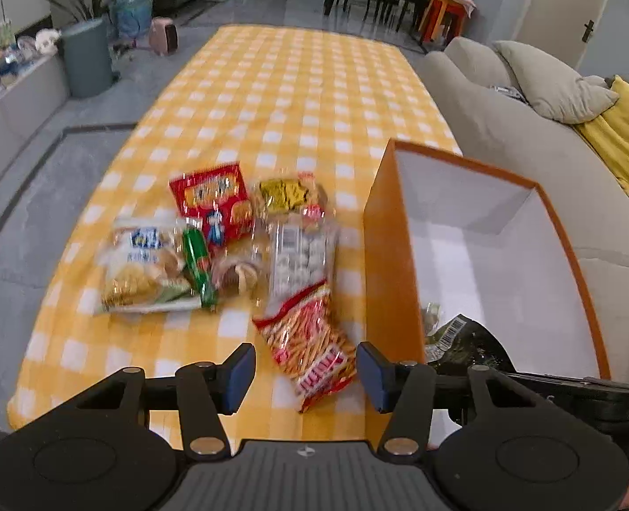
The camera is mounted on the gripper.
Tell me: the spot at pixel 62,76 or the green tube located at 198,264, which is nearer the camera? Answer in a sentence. From the camera's viewpoint, the closer of the spot at pixel 62,76 and the green tube located at 198,264 is the green tube located at 198,264.
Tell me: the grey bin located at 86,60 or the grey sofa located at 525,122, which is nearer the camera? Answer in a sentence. From the camera's viewpoint, the closer of the grey bin located at 86,60 and the grey sofa located at 525,122 is the grey sofa.
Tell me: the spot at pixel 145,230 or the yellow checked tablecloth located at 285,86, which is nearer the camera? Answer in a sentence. From the camera's viewpoint, the closer of the spot at pixel 145,230 and the yellow checked tablecloth located at 285,86 is the spot at pixel 145,230.
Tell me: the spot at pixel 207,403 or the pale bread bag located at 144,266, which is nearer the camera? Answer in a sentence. From the camera's viewpoint, the closer of the spot at pixel 207,403 and the pale bread bag located at 144,266 is the spot at pixel 207,403.
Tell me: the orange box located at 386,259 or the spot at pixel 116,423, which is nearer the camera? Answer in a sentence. From the camera's viewpoint, the closer of the orange box located at 386,259 and the spot at pixel 116,423 is the spot at pixel 116,423.
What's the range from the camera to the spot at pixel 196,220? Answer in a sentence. Measured from the camera, the spot at pixel 196,220 is 33.0 cm away.
